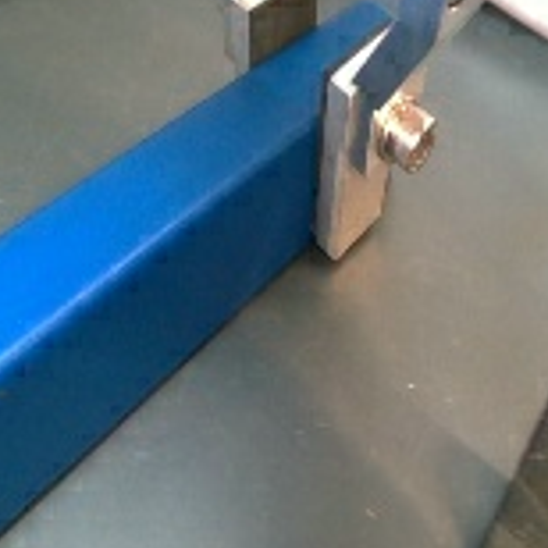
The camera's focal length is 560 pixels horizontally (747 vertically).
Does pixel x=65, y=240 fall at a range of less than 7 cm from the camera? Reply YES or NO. NO
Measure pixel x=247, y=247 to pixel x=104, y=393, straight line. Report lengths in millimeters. That's roughly 41 mm.
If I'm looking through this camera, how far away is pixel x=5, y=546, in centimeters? Somewhere near 10.2 cm.
